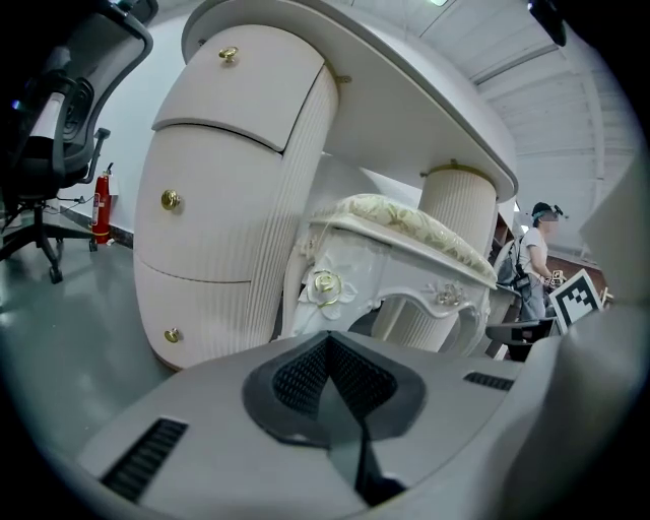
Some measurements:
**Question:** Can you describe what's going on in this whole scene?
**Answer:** A fisheye view from a gripper shows a cream-colored dressing table with rounded drawers and a matching cushioned seat decorated with a carved flower. A black office chair stands on the left over a smooth gray floor. In the background on the right, someone wearing a cap and a backpack stands near a board with a black and white square pattern.

**Question:** Compute the depth of the spot at x=310, y=202 in camera coordinates.
**Answer:** Its depth is about 0.802 m.

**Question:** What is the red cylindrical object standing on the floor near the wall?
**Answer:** It looks like a fire extinguisher.

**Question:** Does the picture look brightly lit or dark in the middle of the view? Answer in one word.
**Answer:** Bright

